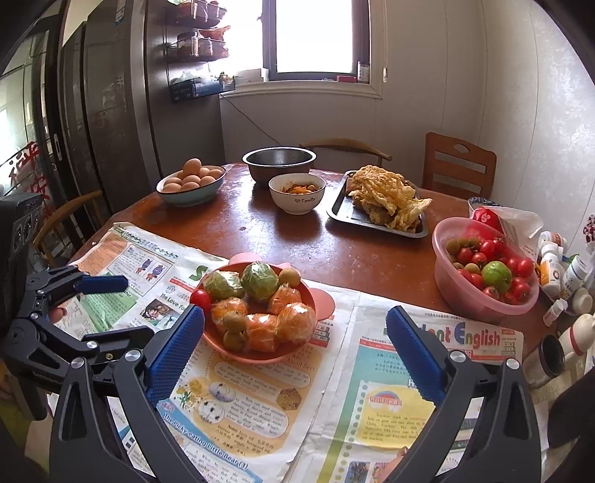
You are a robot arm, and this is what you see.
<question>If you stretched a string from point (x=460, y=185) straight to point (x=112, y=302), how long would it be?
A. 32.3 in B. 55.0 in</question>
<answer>B. 55.0 in</answer>
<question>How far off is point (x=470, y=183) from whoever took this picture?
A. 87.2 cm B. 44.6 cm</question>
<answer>A. 87.2 cm</answer>
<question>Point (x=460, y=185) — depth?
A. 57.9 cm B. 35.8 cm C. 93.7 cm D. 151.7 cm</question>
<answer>C. 93.7 cm</answer>
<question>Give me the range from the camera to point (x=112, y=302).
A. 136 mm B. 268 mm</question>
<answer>B. 268 mm</answer>
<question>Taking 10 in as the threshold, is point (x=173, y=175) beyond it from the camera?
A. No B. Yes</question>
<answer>B. Yes</answer>
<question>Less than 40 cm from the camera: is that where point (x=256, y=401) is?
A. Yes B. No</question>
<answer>A. Yes</answer>
